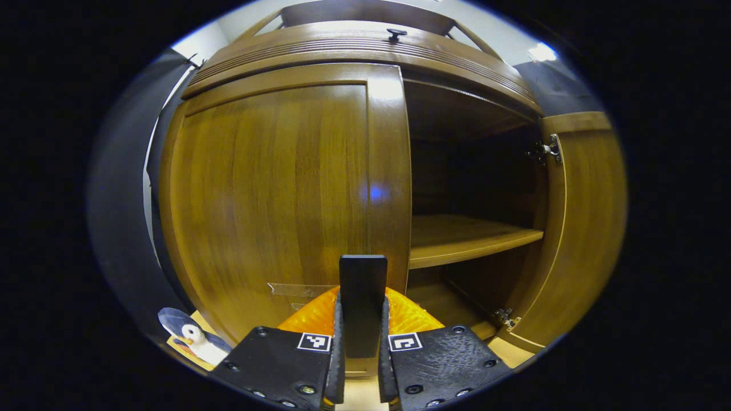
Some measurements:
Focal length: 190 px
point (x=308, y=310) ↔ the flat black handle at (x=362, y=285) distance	1.6 inches.
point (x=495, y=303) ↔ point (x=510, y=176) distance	11.9 inches.
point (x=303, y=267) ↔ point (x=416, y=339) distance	4.5 inches.
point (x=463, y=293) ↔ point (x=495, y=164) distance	15.1 inches.
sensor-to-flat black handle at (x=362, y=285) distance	4.4 inches.
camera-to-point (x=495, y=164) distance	11.9 inches.
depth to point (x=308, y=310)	3.9 inches.
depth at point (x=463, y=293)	15.7 inches.
